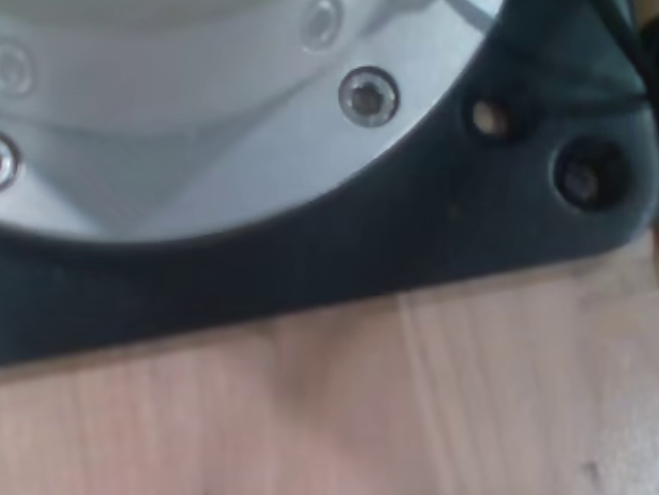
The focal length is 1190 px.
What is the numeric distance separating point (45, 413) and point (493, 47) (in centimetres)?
8.4

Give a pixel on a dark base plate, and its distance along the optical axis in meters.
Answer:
(151, 290), 0.163 meters

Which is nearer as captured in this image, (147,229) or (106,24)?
(106,24)

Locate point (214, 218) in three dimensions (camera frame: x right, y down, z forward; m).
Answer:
(-0.015, -0.004, 0.160)

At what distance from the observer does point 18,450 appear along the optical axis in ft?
0.569

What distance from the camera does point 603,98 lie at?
0.192 metres

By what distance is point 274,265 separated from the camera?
0.165m

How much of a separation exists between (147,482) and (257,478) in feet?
0.054

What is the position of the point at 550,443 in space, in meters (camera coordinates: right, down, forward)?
(0.034, 0.031, 0.186)

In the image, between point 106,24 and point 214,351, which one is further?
point 214,351

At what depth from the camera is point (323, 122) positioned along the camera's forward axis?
0.149 m

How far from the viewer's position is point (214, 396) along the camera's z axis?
0.179m

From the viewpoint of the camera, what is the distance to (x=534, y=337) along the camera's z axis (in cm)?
18.8

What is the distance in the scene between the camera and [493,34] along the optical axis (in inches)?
6.79

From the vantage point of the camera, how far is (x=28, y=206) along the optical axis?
15.9 cm

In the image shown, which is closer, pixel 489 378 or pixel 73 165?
pixel 73 165

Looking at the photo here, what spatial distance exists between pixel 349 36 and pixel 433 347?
2.91 inches

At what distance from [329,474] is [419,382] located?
0.020 m
